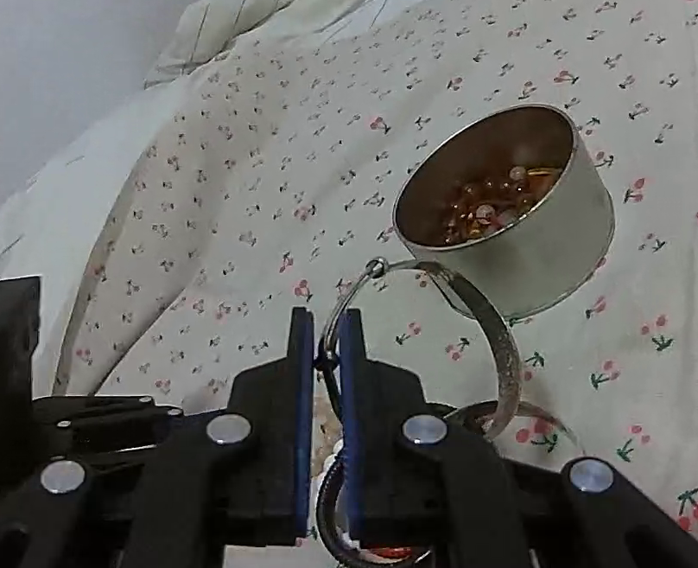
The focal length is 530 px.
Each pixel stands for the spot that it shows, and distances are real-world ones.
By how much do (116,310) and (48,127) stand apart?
51.3 cm

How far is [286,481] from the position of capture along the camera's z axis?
0.075 metres

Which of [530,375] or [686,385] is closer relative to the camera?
[686,385]

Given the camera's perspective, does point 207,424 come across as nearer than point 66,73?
Yes

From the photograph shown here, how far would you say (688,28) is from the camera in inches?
9.34

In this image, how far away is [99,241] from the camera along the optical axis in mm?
497

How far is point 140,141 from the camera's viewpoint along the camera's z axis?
22.50 inches

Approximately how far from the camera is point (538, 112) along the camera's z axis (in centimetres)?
24.2

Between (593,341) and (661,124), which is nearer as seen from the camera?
(593,341)

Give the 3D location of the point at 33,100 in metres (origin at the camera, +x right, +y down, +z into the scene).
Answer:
(-0.547, -0.298, 0.762)

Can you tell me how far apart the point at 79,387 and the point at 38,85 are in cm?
61.3

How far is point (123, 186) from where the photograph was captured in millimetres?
529

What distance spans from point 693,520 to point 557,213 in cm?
12.8

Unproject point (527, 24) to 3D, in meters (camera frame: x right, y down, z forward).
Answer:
(0.144, -0.199, 0.367)

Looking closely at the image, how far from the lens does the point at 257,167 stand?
1.853 feet

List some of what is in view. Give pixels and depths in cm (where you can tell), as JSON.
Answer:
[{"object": "thin silver bangle", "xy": [492, 331]}, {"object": "round silver tin", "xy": [548, 248], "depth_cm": 20.7}]

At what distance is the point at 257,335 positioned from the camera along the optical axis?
1.217 feet

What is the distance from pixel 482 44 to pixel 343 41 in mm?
328
